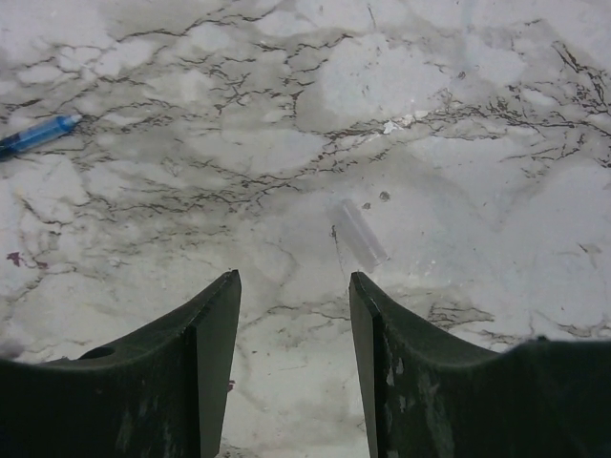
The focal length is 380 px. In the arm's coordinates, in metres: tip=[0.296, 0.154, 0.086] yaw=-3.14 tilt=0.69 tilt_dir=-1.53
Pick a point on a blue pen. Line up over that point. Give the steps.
Blue pen: at (48, 131)
Where the gripper would land: (302, 243)
Error right in the picture: about -0.136 m
Error up in the picture: about 0.066 m
Picture right, in the arm's axes = (cos(yaw), sin(yaw)) = (cos(-3.14), sin(-3.14)) = (-1.000, -0.002)
Picture up, in the arm's axes = (-sin(yaw), cos(yaw)) = (0.002, -1.000)
Move = error right * picture right + error up * picture up = -0.136 * (-1.000, -0.002) + 0.066 * (0.002, -1.000) = (0.136, -0.066) m
Goal = tip + move = (0.296, 0.154) + (0.136, -0.066) = (0.432, 0.088) m
Length of the move = sqrt(0.136^2 + (-0.066)^2) = 0.151 m
Lined up before the move (within 0.02 m)? 0.151 >= 0.02, so no
